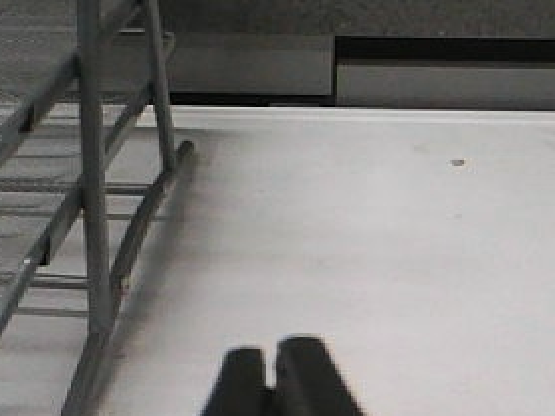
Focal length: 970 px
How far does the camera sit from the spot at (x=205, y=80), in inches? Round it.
Around 28 in.

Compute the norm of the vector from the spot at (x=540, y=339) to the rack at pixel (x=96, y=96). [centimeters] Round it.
Around 23 cm, point to point.

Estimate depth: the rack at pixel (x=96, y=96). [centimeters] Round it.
41 cm.

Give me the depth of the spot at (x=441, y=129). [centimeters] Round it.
66 cm, roughly.

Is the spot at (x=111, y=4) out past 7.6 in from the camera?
yes

